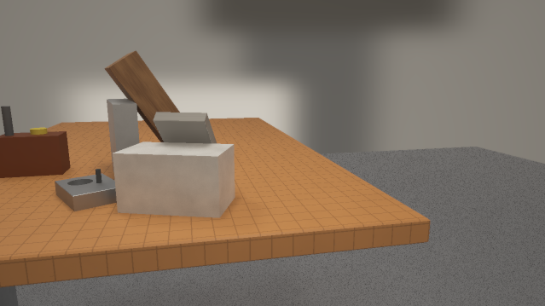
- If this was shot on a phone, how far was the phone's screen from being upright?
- 12°
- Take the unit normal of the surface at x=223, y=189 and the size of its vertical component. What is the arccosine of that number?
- 90°
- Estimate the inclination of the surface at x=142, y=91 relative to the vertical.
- 0°
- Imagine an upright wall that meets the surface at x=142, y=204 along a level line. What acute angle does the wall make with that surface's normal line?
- 90°
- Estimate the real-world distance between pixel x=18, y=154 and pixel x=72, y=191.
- 21.4 centimeters
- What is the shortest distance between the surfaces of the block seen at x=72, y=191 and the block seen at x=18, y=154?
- 11.6 centimeters
